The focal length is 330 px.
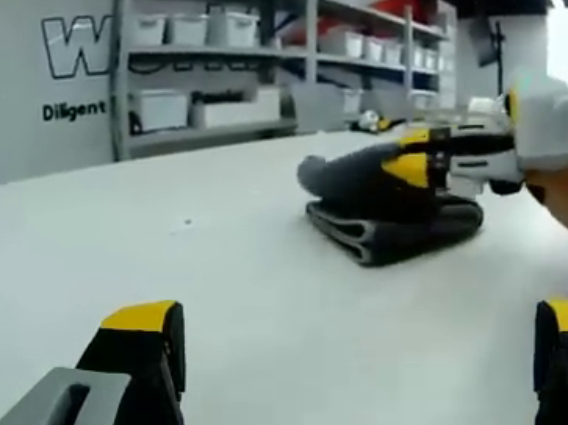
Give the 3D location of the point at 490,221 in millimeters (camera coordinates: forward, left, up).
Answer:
(375, -266, -19)

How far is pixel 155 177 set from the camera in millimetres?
702

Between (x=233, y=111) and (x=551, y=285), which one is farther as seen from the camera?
(x=233, y=111)

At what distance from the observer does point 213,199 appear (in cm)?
54.3

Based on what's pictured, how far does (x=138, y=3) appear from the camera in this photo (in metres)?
2.08

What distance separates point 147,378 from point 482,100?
1288 millimetres

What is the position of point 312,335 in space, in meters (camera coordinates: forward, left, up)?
(0.225, -0.016, -0.087)

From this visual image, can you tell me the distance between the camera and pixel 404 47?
10.733 feet

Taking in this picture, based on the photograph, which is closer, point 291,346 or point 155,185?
point 291,346

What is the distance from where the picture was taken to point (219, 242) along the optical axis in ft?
1.25

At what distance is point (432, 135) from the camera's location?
29.1cm

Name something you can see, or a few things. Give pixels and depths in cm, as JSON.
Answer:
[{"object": "table", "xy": [273, 335], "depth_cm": 22.9}, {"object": "towel", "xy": [382, 210], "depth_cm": 33.3}]

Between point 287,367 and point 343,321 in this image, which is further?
point 343,321

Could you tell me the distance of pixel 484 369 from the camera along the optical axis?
163mm

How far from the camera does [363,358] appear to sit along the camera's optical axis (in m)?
0.20

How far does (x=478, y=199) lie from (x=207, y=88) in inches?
104.92

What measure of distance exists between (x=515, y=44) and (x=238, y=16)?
5210 millimetres

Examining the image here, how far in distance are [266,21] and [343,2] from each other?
764mm
